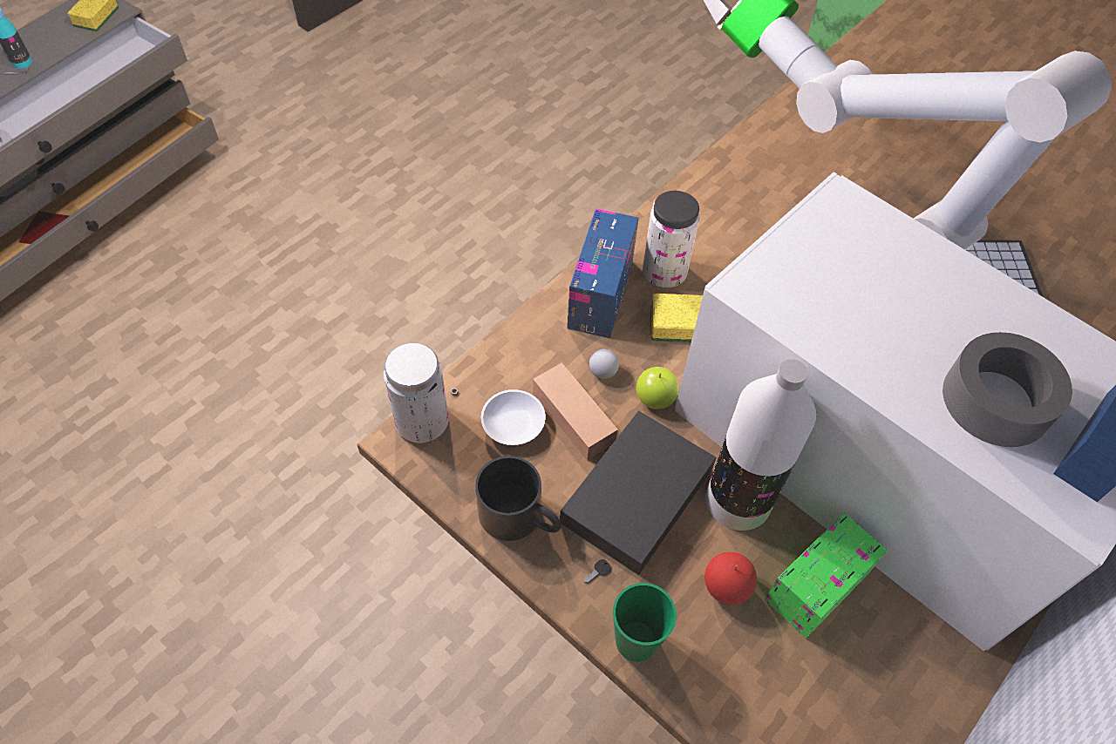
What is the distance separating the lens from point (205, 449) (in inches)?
85.86

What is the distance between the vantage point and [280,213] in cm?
259.7

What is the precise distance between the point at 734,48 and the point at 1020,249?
5.895ft

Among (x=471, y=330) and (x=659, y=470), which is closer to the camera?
(x=659, y=470)

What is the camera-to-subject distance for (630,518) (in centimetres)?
118.4

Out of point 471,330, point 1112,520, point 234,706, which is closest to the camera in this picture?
point 1112,520

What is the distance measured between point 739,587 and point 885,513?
0.19m

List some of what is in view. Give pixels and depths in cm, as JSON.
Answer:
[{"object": "cup", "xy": [643, 620], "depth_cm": 113.9}, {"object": "box", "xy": [602, 273], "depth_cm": 132.5}]

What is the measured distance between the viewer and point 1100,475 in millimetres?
924

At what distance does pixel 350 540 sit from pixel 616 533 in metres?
1.05

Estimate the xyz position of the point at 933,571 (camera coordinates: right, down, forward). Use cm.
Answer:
(44.8, 23.8, 111.2)

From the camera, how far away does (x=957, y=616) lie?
1134 mm

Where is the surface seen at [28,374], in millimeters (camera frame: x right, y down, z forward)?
(-1298, 5, 2284)

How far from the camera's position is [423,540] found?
206.9 centimetres

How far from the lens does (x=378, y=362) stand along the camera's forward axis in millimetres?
2329

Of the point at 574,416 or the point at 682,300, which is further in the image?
the point at 682,300

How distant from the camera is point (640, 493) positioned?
120.4 centimetres

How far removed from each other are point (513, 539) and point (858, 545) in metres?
0.43
